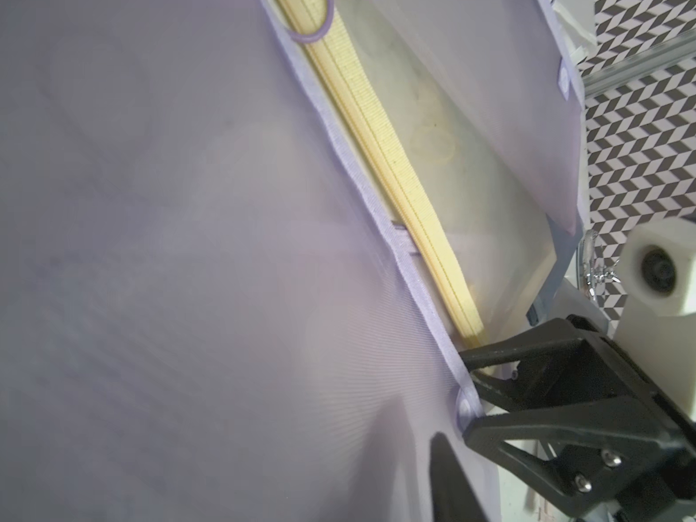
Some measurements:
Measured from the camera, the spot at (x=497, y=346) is 16 centimeters away.
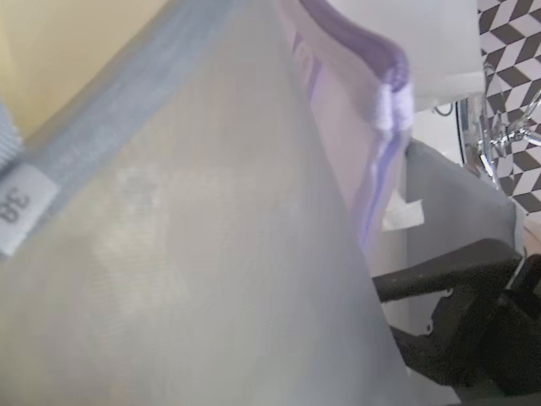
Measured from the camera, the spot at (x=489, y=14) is 68 centimeters away.
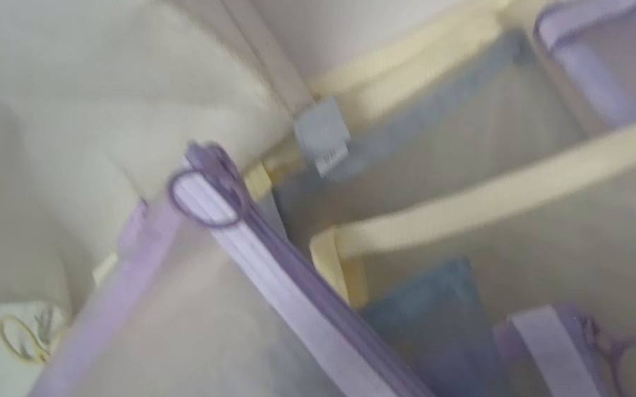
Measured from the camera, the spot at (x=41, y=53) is 14 centimeters away.
